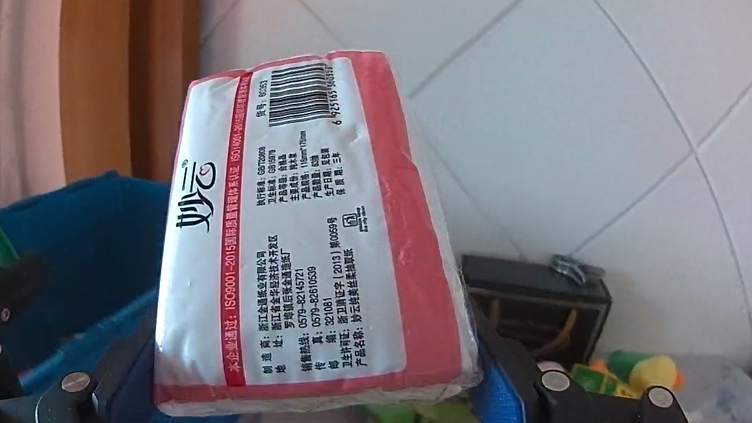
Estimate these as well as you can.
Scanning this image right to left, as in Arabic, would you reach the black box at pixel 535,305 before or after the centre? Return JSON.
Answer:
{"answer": "before"}
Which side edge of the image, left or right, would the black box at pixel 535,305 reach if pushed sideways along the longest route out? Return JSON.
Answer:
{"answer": "left"}
